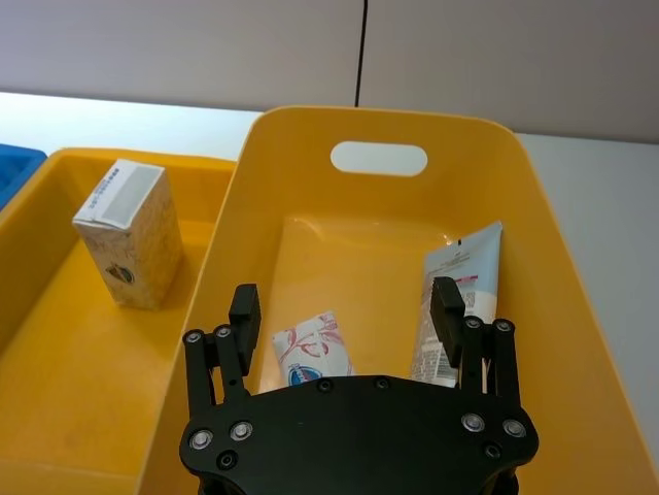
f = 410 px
is the camera less than 7 in away from the tall yellow bin located at <258, 217>
Reply YES or NO. -> NO
distance camera pixel <337, 50>
Reply in plain English. -> 17.2 in from the camera.
From the camera, how far is pixel <441, 81>? Reply in plain English. -> Roughly 18.0 in from the viewpoint.
